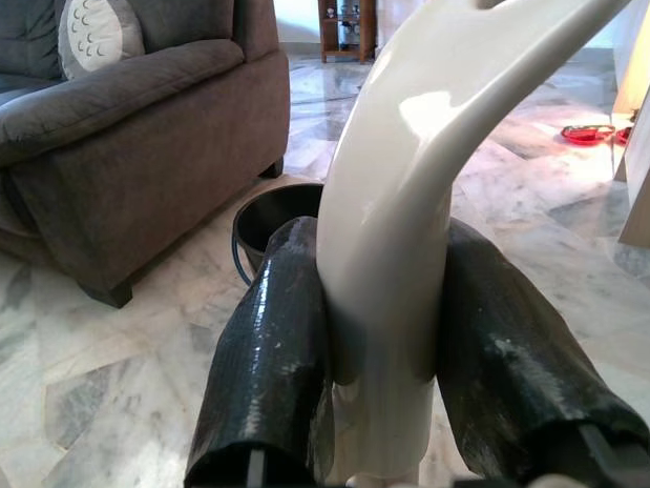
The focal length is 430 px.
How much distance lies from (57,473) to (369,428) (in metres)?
0.898

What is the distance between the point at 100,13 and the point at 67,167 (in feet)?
1.613

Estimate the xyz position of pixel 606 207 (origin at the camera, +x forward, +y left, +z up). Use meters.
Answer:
(1.197, -0.805, 0.104)

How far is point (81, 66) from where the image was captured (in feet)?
3.467

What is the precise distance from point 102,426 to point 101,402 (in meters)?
0.055

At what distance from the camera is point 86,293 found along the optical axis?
108.4 centimetres

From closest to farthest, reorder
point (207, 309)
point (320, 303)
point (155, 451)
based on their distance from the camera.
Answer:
1. point (320, 303)
2. point (155, 451)
3. point (207, 309)

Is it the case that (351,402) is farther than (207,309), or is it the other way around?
(207,309)

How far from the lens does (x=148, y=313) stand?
3.329 feet

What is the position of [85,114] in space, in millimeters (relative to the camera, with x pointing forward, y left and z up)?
(812, 462, 251)

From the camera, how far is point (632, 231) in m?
1.042

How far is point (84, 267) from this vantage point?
947 mm

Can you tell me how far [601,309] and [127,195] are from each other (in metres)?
1.054

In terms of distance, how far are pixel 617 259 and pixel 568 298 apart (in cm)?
20.9

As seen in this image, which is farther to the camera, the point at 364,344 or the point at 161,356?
the point at 161,356

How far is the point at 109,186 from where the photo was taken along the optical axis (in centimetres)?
87.4

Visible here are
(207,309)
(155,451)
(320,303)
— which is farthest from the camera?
(207,309)

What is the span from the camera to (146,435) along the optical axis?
78.6cm

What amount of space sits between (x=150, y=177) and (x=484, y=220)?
887 mm

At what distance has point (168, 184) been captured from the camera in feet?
3.302

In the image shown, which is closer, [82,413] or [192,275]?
[82,413]

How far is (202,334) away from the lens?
0.950 metres

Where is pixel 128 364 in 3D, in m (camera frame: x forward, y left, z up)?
(0.907, 0.421, -0.258)
